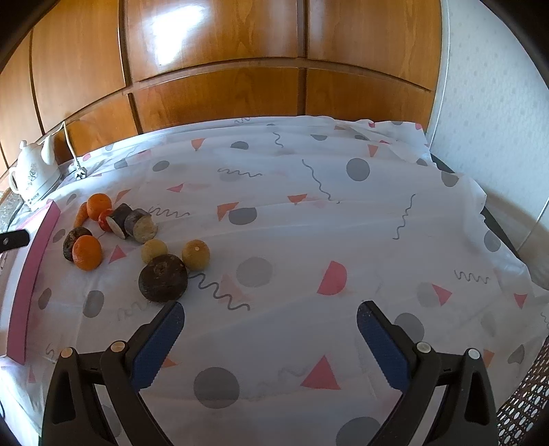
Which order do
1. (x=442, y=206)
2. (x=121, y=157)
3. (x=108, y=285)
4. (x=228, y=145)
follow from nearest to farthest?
1. (x=108, y=285)
2. (x=442, y=206)
3. (x=228, y=145)
4. (x=121, y=157)

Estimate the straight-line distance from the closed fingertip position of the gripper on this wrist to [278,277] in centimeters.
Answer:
4.6

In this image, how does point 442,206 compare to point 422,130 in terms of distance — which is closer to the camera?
point 442,206

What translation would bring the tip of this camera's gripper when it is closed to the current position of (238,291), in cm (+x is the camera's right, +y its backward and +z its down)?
(-2.6, -3.7, 0.6)

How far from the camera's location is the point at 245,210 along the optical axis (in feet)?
0.769

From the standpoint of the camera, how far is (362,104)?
0.393 meters

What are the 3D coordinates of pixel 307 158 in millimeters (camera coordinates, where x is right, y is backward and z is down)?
(52, -266, -109)

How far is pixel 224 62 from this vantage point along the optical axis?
0.316 m

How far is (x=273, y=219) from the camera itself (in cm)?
22.2

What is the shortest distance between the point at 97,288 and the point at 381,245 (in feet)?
0.971

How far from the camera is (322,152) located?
12.14 inches

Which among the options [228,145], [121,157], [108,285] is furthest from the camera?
[121,157]

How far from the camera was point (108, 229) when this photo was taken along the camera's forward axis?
0.687ft

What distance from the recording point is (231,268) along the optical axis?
18.2cm

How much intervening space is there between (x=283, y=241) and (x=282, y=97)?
36.3cm

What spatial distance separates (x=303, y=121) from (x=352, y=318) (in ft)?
1.361

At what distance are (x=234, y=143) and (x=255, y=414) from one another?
1.170 ft

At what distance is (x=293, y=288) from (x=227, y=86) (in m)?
0.426

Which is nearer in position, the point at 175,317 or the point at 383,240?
the point at 175,317

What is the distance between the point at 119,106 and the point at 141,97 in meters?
0.065

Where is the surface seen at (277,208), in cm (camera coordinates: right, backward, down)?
(0.9, -23.6, -3.5)

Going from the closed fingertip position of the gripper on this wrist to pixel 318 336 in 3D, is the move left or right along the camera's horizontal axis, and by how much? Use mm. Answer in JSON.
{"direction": "right", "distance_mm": 34}

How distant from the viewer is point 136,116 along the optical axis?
1.204 feet

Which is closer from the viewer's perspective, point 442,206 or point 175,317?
point 175,317

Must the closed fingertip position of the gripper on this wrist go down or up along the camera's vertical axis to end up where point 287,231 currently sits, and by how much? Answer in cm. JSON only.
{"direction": "up", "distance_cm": 4.4}

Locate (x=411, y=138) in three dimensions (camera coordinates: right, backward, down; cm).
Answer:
(29.7, -33.1, -21.2)

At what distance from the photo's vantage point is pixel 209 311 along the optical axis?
153mm
